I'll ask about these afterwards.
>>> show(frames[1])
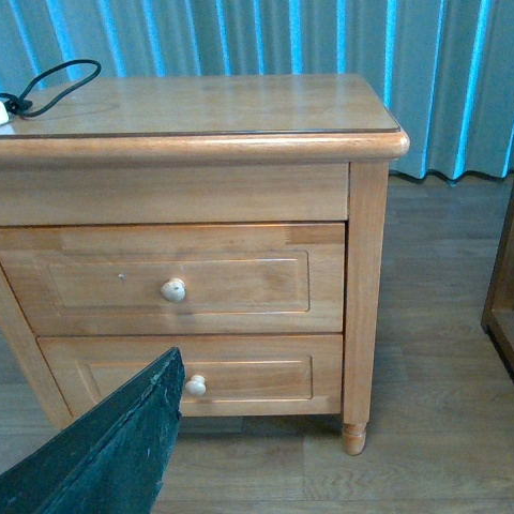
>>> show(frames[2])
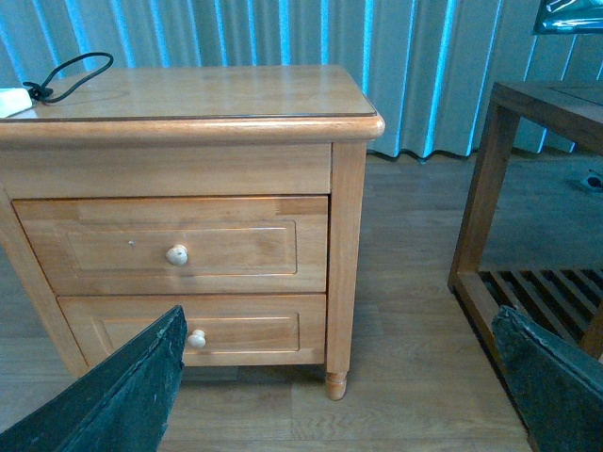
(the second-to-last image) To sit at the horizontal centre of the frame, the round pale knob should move right.
